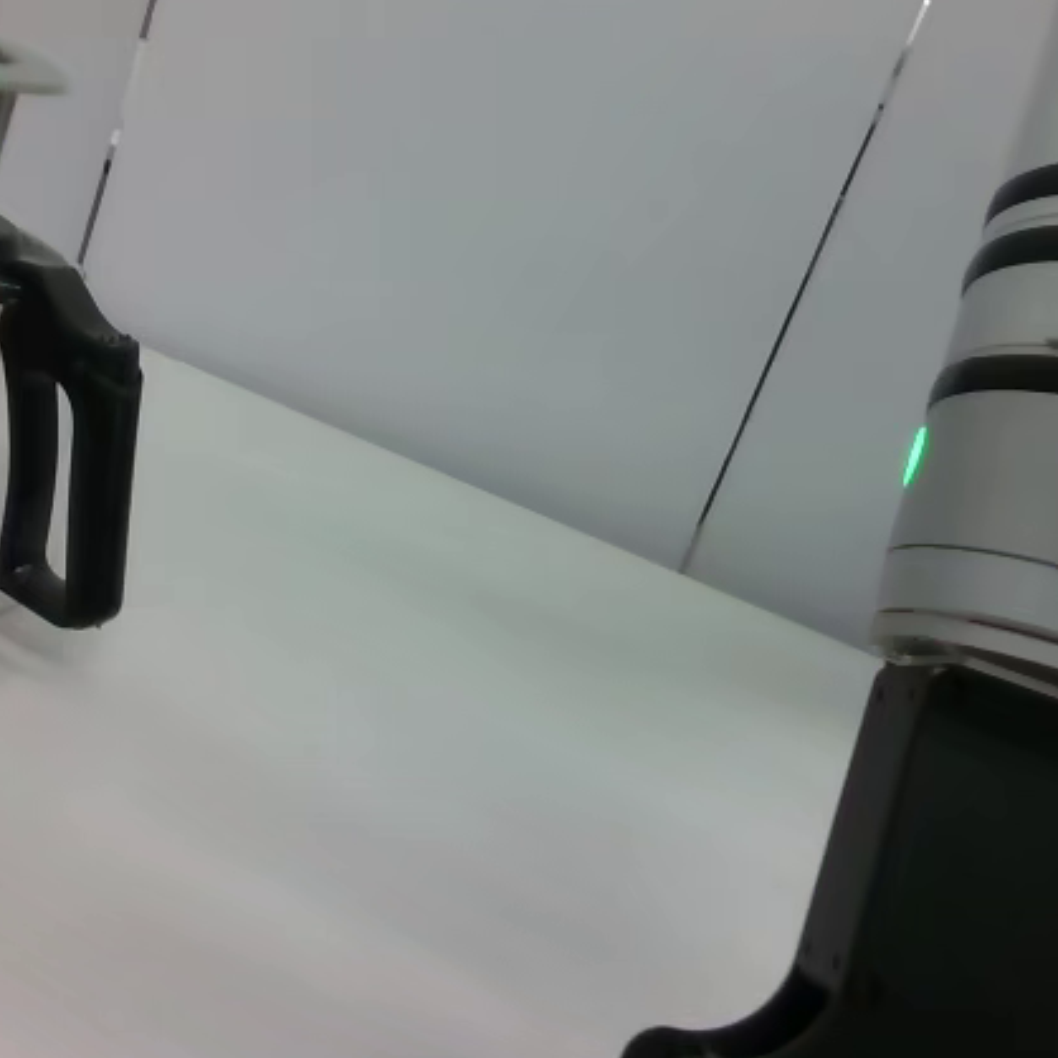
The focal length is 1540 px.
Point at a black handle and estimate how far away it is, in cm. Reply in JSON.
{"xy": [56, 342], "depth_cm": 44.8}
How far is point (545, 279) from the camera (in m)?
0.84
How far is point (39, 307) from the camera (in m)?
0.45
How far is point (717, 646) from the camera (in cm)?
73.6
